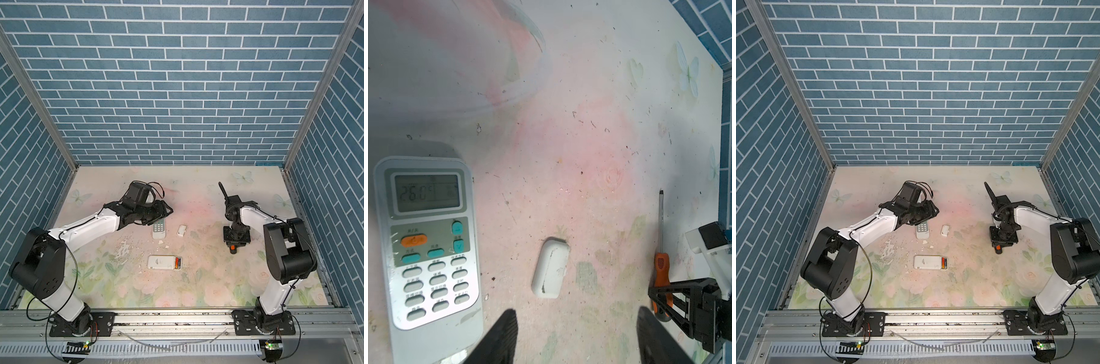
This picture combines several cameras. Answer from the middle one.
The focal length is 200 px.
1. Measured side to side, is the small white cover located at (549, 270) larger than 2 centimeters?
yes
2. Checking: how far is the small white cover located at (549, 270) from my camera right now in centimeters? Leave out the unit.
20.9
